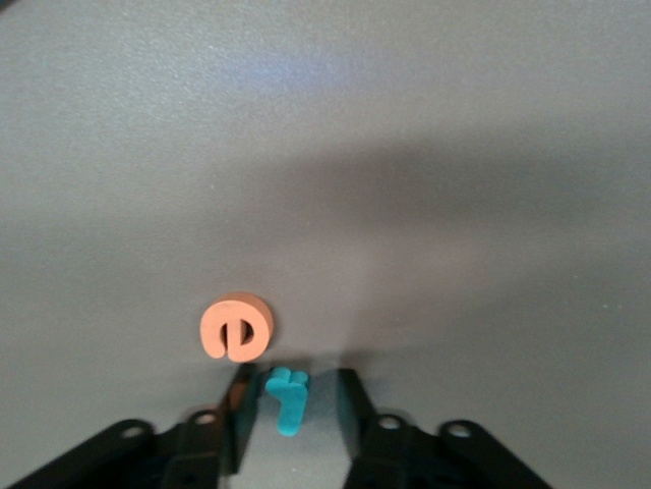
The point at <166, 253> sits 14.4 cm from the camera.
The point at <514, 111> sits 12.3 cm from the camera.
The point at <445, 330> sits 14.6 cm from the camera.
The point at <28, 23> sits 12.4 cm from the camera.
